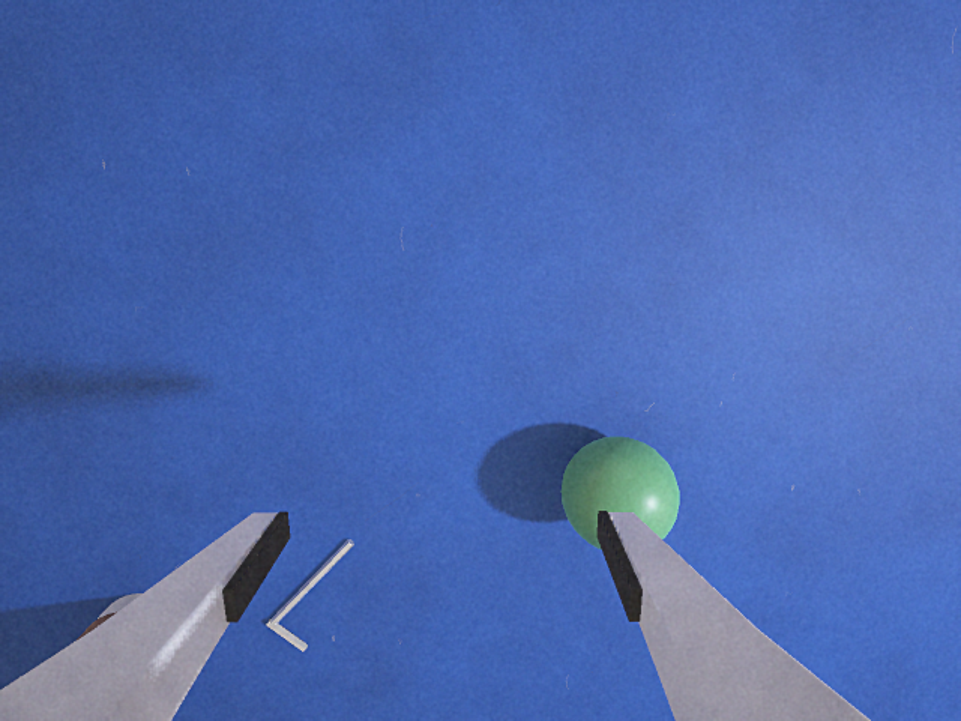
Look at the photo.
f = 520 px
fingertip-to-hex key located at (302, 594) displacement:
left: 9.0 cm, down: 12.3 cm, forward: 13.0 cm
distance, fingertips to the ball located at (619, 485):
12.1 cm
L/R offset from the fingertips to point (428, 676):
left: 2.1 cm
